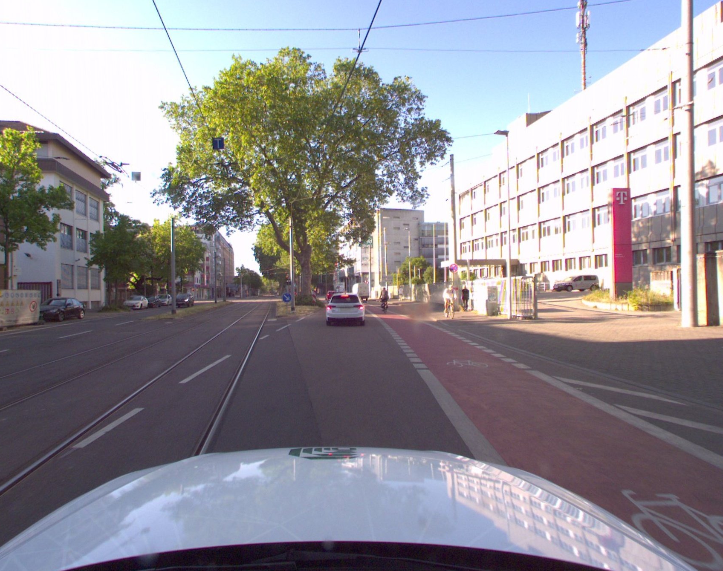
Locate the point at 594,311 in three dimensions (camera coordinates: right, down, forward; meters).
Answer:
(11.31, 1.30, 21.86)

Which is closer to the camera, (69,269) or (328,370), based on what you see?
(328,370)

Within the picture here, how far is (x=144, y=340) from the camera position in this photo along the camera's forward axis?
13046 millimetres

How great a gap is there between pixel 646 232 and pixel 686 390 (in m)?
43.6

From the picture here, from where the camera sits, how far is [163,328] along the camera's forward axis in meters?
17.6

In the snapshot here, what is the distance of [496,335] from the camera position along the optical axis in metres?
14.2

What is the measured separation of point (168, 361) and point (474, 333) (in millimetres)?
10065

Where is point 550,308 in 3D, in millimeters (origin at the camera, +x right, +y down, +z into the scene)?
(10039, 1267, 23779)

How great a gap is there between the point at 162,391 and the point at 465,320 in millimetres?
16249

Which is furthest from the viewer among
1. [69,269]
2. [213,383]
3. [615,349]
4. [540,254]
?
[540,254]

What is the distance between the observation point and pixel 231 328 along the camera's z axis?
56.4 ft

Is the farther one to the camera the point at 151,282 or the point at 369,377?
the point at 151,282

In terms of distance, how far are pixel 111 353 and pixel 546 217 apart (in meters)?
57.3

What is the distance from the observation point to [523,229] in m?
63.2

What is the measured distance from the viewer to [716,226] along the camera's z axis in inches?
1463

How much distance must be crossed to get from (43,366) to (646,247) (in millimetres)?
49260

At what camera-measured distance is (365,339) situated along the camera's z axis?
1316 cm

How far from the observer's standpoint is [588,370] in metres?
8.23

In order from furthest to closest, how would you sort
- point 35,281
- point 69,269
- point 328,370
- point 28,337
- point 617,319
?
1. point 69,269
2. point 35,281
3. point 617,319
4. point 28,337
5. point 328,370

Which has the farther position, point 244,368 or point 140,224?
point 140,224

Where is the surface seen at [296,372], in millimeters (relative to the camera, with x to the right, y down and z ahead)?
(-1288, 1632, 7764)

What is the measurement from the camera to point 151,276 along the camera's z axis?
67436 mm

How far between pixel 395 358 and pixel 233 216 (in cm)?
3254
